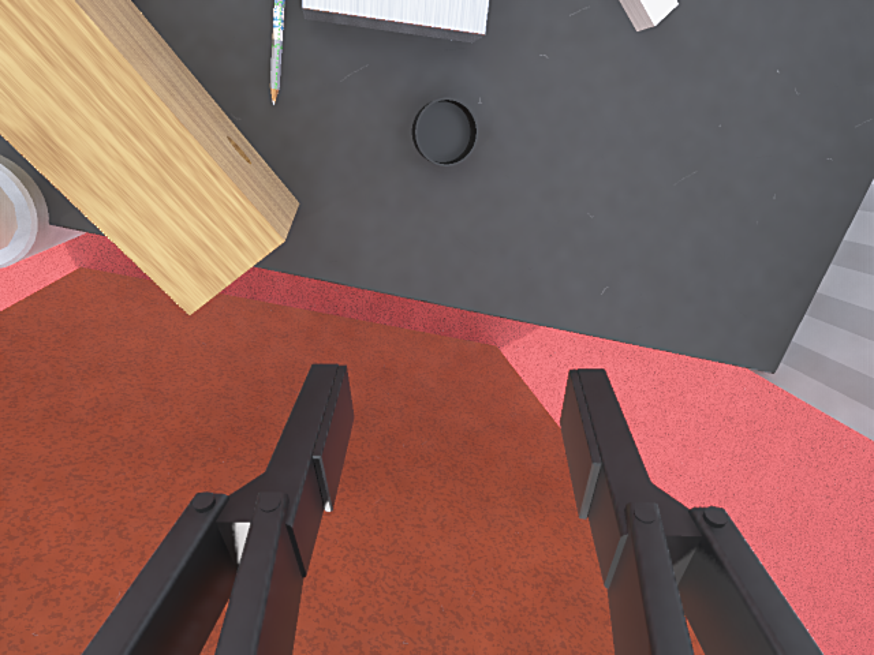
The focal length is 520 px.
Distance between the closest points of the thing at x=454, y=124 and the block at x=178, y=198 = 109 millimetres
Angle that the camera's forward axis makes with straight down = 23 degrees
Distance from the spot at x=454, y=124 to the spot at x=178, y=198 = 245 millimetres
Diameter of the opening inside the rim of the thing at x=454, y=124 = 49 millimetres
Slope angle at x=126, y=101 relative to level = 0 degrees
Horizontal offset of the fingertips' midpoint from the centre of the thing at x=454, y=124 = 96 millimetres
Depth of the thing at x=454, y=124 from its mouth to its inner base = 18 millimetres
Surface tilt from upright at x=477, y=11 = 90 degrees
